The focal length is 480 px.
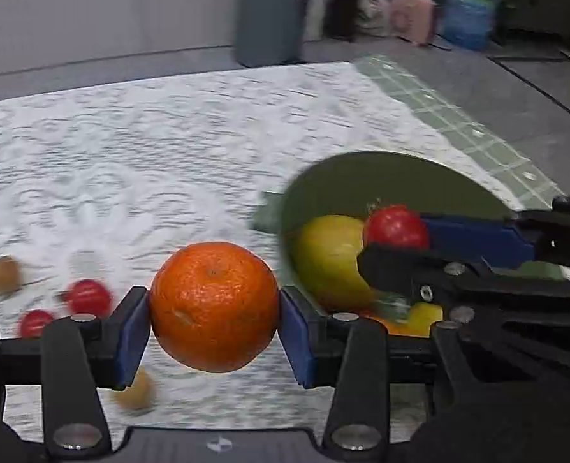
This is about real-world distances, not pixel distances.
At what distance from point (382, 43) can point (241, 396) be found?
2.058 metres

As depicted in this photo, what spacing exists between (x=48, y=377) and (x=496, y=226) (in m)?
0.165

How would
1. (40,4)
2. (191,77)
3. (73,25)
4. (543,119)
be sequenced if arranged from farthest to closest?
(543,119) > (73,25) > (40,4) > (191,77)

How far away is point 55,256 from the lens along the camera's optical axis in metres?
0.335

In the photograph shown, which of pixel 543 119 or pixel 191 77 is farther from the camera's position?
pixel 543 119

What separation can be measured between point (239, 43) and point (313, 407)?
153.6 cm

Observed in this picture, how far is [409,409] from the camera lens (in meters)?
0.292

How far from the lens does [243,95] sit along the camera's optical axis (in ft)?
1.871

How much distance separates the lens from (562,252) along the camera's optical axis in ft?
0.547

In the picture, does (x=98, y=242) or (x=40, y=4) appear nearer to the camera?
(x=98, y=242)

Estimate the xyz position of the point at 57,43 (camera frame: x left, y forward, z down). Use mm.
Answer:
(743, 1352, -617)

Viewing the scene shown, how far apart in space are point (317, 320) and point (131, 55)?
64.34 inches

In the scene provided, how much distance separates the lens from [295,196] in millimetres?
322

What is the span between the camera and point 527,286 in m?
0.123

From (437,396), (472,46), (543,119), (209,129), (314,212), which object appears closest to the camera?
(437,396)

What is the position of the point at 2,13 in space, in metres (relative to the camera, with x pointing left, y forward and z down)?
(0.873, 1.186, -0.678)

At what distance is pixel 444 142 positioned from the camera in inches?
22.37

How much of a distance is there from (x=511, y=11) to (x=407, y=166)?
2592mm

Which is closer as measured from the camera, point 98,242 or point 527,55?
point 98,242

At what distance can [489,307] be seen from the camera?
0.127 meters

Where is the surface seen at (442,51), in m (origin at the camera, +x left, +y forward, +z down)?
(-0.793, 2.119, -0.847)

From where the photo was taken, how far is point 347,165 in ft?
1.168
